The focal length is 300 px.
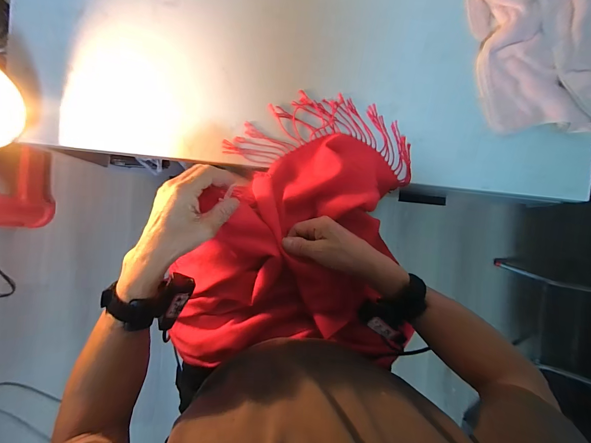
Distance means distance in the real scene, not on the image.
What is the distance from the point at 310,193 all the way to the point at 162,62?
290 mm

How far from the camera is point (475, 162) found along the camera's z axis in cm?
53.4

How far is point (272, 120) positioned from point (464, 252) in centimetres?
85.2

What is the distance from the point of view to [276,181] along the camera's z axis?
0.462 metres

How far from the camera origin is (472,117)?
0.533m

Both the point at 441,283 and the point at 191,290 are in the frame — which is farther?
the point at 441,283

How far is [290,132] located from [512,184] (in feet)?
1.321

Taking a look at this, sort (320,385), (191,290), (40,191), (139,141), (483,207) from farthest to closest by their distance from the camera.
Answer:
(483,207)
(40,191)
(139,141)
(191,290)
(320,385)

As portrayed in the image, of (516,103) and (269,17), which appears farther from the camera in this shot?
(516,103)

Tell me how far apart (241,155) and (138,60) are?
0.638ft

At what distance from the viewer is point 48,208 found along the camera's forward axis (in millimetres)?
788

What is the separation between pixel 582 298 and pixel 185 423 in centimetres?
116.4

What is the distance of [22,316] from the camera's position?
2.641 ft

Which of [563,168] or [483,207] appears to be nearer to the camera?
[563,168]

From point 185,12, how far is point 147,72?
0.107 meters

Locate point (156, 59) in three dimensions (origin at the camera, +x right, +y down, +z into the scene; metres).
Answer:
(-0.202, -0.236, 0.432)

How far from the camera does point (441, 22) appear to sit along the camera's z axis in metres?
0.511

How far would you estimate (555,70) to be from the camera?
0.521 meters

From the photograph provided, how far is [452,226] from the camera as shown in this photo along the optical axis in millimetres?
996

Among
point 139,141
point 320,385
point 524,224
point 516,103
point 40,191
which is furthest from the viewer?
point 524,224

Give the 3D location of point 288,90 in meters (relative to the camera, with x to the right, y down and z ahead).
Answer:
(-0.011, -0.209, 0.472)

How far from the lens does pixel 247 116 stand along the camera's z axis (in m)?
0.464

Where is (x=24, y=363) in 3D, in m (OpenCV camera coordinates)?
(-0.739, 0.386, 0.808)
